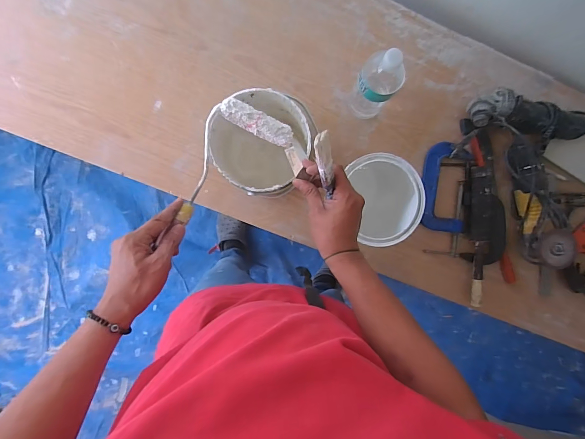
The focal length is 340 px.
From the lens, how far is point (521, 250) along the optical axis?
2.501ft

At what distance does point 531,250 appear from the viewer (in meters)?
0.729

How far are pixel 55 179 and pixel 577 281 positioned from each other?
1.777m

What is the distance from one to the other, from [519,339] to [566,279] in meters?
0.831

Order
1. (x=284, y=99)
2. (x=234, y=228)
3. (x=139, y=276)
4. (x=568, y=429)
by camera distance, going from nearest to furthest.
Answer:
(x=139, y=276) → (x=284, y=99) → (x=234, y=228) → (x=568, y=429)

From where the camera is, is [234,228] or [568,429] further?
[568,429]

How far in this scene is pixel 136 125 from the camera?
0.795 metres

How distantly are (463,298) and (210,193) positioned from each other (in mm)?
651

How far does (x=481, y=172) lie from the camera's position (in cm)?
74.4

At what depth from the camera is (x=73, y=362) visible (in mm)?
393

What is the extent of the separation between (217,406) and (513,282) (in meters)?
0.811

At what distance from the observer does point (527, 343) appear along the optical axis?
4.738 feet

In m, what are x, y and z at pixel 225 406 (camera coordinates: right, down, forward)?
(-0.047, 0.135, 0.251)

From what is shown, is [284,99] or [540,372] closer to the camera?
[284,99]

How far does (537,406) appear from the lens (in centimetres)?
152.7

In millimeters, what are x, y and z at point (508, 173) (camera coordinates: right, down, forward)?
(516, -111, 754)

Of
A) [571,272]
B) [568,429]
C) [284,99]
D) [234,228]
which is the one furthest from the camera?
[568,429]

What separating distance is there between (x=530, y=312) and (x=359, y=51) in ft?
2.550

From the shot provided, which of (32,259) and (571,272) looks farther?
(32,259)

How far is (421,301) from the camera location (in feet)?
4.661

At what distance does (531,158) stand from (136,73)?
2.930ft

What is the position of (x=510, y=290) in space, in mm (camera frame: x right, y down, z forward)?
(548, 177, 790)

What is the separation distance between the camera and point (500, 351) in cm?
143.0
